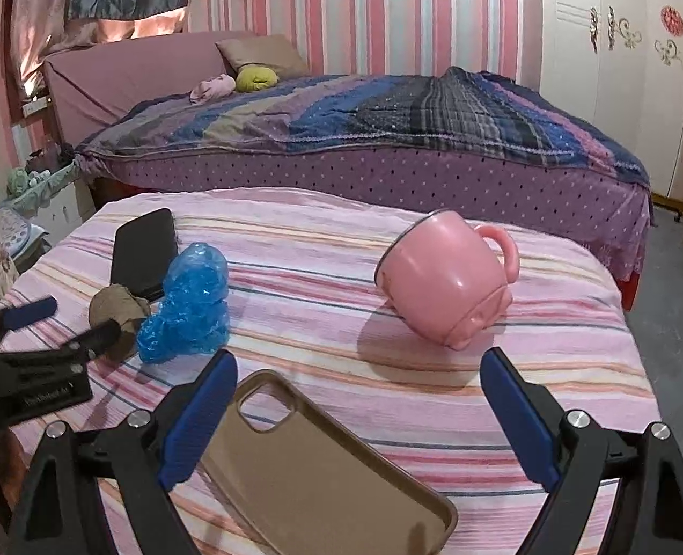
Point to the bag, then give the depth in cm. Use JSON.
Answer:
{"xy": [190, 305], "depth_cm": 20.1}

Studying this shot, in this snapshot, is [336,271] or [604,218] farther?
[604,218]

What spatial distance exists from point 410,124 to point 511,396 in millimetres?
770

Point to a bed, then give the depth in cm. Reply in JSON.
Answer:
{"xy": [356, 131], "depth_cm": 75.1}

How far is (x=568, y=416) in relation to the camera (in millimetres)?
66

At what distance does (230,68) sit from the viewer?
2.053 meters

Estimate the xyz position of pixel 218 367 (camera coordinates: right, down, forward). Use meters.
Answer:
(-0.041, 0.030, 0.102)

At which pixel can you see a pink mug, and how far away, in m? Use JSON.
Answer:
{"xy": [445, 278], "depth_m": 0.189}

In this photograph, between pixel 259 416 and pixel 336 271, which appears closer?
pixel 259 416

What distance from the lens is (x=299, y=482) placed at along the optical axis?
15.0cm

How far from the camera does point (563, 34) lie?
121.7 centimetres

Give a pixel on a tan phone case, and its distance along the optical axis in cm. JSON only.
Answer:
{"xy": [324, 474], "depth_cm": 15.3}

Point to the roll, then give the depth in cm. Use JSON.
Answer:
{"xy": [117, 311], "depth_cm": 21.6}

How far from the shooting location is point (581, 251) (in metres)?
0.284

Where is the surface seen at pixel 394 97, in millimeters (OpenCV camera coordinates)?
(170, -586, 961)

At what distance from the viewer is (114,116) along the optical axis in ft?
4.160

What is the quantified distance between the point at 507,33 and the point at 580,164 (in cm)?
208.6

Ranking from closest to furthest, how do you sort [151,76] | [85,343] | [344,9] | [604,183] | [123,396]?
[85,343] → [123,396] → [604,183] → [151,76] → [344,9]

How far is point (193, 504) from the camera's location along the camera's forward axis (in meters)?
0.137

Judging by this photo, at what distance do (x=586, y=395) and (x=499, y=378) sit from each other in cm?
13.4

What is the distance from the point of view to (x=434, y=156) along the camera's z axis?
27.06 inches

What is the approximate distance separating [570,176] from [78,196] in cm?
176.5
